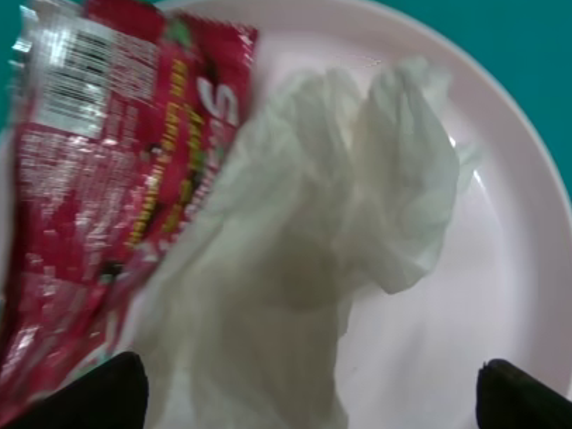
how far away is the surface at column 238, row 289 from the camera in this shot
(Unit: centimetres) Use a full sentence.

The camera is separated from the surface at column 238, row 289 by 15.3 centimetres.

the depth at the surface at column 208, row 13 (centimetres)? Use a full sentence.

The distance from the camera to the surface at column 208, row 13 is 14.9 centimetres.

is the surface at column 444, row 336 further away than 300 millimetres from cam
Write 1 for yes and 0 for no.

0

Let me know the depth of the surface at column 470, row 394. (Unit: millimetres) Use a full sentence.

Measured from the camera, the surface at column 470, row 394 is 151 millimetres away.

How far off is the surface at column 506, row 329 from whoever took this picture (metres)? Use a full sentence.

Looking through the camera, the surface at column 506, row 329 is about 0.146 metres away.

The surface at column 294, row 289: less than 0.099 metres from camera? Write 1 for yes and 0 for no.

0

